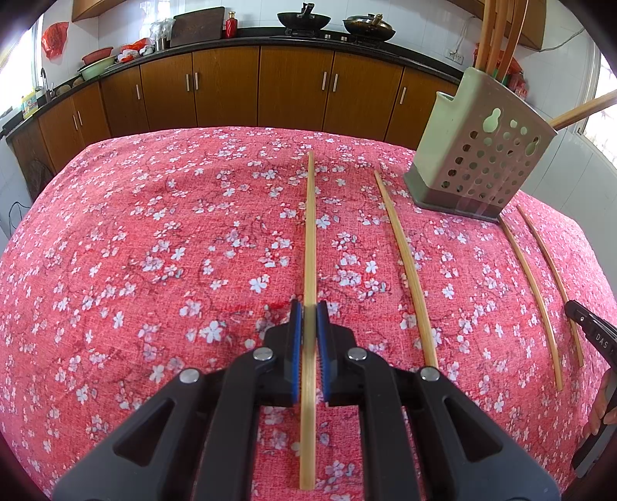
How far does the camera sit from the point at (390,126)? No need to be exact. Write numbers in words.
one thousand one hundred fifteen millimetres

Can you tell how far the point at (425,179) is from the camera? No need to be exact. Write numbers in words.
one hundred eighty-four millimetres

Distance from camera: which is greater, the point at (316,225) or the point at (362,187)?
the point at (362,187)

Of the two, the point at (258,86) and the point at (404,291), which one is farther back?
the point at (258,86)

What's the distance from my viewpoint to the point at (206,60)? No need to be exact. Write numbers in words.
eight hundred twelve millimetres

